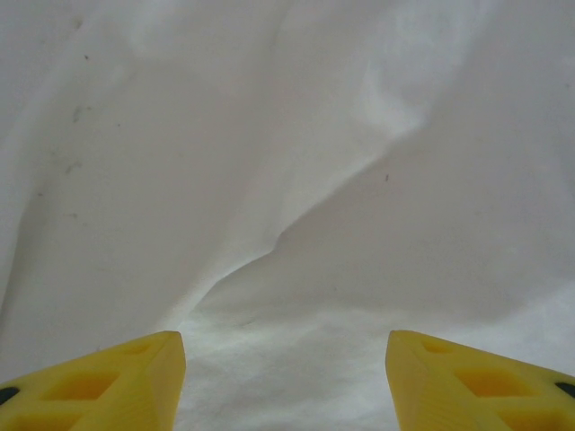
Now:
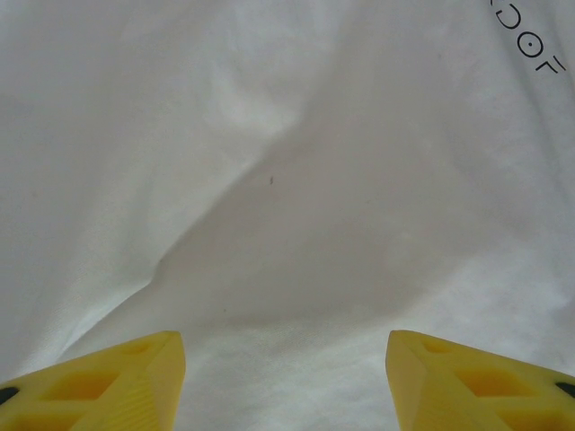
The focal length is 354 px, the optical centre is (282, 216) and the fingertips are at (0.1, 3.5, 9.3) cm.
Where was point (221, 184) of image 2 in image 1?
[347, 174]
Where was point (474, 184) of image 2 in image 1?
out of view
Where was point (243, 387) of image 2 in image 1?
[342, 361]
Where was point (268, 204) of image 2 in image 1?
[383, 199]
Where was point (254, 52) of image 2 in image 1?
[400, 57]
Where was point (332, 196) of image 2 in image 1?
[443, 201]
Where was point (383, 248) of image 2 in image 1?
[487, 258]
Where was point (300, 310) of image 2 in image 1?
[404, 300]
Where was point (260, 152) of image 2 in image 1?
[384, 149]
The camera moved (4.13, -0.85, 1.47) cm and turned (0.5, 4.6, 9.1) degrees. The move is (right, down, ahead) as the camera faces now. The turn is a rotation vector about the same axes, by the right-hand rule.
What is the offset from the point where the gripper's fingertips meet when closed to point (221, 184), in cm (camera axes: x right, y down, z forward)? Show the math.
In image 1: (347, 174)
Lens distortion: small
Without the rotation = (347, 174) rotated by (-0.5, -4.6, -9.1) degrees = (311, 170)
Parallax in x = 311 - 221 = 90 px
Pixels from centre = 311 - 282 = 29 px
Depth = (focal length * move right - pixels from centre * move ahead) / parallax = (354 * 4.13 - 29 * 1.47) / 90 = (1462.02 - 42.63) / 90 = 1419.39 / 90 = 15.8 cm
Right of the camera = (x - centre x) * depth / focal length = (221 - 282) * 15.8 / 354 = -2.7 cm
Down from the camera = (y - centre y) * depth / focal length = (184 - 216) * 15.8 / 354 = -1.4 cm
From the fingertips = (right, down, depth) - fingertips = (-2.7, -1.4, 15.8) - (0.1, 3.5, 9.3) = (-2.8, -4.9, 6.5) cm
Between the fingers? no
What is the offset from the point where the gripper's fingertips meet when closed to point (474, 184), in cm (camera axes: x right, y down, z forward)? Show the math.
In image 1: out of view, so can't triangulate
Depth by eye ~ 17.8 cm
Right of the camera = (x - centre x) * depth / focal length = (474 - 282) * 17.8 / 354 = 9.7 cm
Down from the camera = (y - centre y) * depth / focal length = (184 - 216) * 17.8 / 354 = -1.6 cm
From the fingertips = (right, down, depth) - fingertips = (9.7, -1.6, 17.8) - (0.1, 3.5, 9.3) = (9.6, -5.1, 8.5) cm
Between the fingers? no
